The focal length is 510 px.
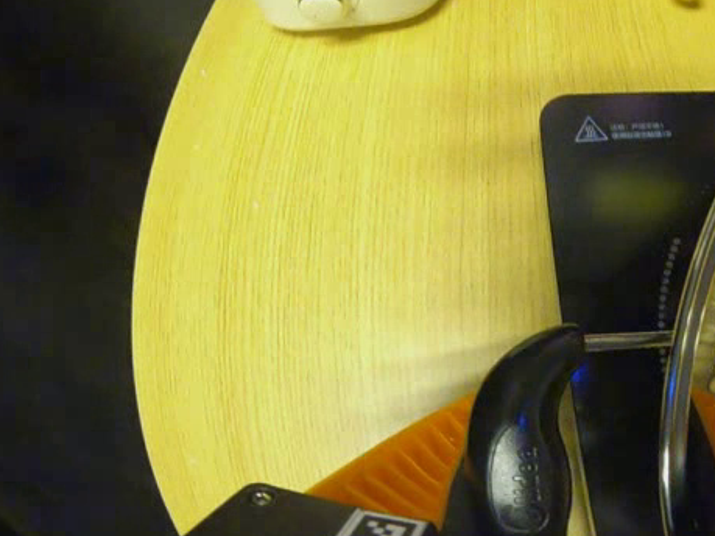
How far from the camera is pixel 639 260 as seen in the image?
16.5cm

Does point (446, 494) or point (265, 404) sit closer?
point (446, 494)

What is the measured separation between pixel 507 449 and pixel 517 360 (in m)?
0.026

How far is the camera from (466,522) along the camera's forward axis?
88 mm

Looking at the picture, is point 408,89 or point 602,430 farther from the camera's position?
point 408,89

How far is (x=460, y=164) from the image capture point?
240 mm

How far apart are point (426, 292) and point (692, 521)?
0.549 feet

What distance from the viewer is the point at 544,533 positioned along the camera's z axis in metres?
0.094

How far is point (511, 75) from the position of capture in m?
0.243

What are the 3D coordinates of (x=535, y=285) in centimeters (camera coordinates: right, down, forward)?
(8.0, 1.0, 21.7)

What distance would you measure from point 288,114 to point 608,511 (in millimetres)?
268

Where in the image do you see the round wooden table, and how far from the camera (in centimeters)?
(340, 232), 25.0 centimeters

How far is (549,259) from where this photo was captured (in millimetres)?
217

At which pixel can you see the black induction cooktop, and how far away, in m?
(628, 201), 0.169 m

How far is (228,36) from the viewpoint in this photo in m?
0.304

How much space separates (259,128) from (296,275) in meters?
0.098

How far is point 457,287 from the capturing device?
22.8 centimetres

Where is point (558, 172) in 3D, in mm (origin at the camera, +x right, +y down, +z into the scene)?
(78, -43, 180)

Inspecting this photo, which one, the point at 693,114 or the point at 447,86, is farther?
the point at 447,86
